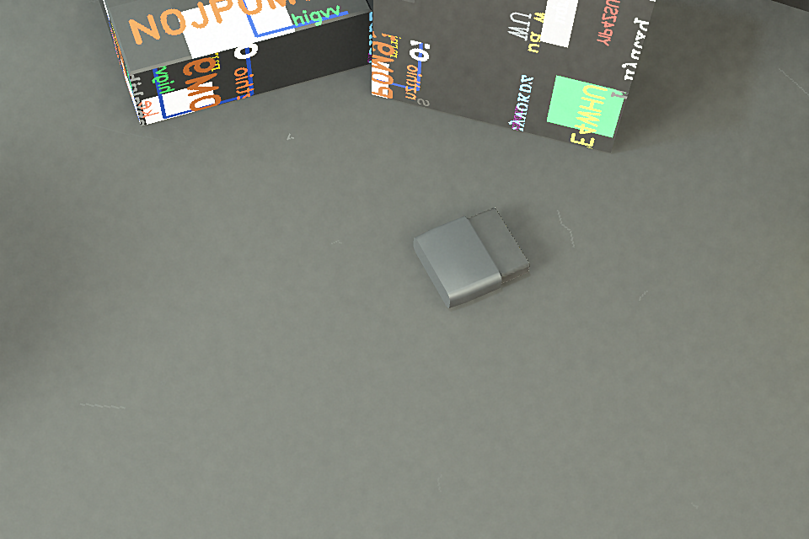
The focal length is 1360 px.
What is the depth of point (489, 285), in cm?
43.5
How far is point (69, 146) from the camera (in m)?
0.465
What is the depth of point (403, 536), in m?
0.401
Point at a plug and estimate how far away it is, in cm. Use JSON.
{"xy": [470, 257], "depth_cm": 43.8}
